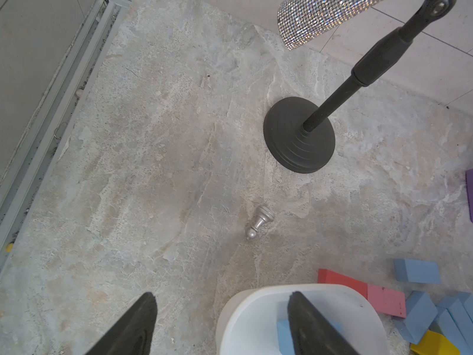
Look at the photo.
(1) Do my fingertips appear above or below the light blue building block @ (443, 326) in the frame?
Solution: above
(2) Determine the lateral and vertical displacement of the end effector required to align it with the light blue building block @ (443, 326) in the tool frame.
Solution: right: 28.5 centimetres and down: 17.7 centimetres
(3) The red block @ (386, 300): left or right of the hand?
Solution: right
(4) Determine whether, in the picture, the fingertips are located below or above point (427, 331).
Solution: above
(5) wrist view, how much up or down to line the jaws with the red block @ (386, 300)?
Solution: down: 13.9 centimetres
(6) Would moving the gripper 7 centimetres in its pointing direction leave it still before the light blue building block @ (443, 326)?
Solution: yes
